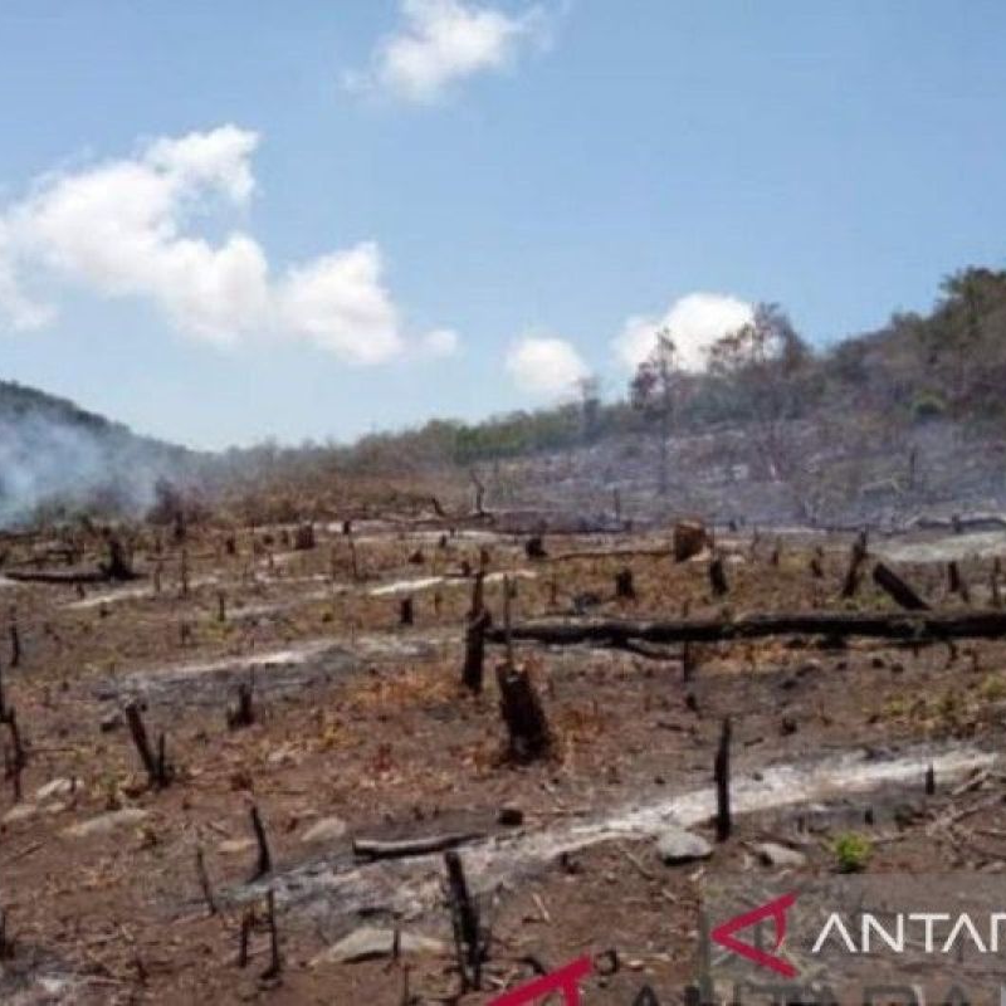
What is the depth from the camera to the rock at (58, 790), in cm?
1006.2
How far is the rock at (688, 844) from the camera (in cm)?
688.3
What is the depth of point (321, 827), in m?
8.180
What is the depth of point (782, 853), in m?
6.648
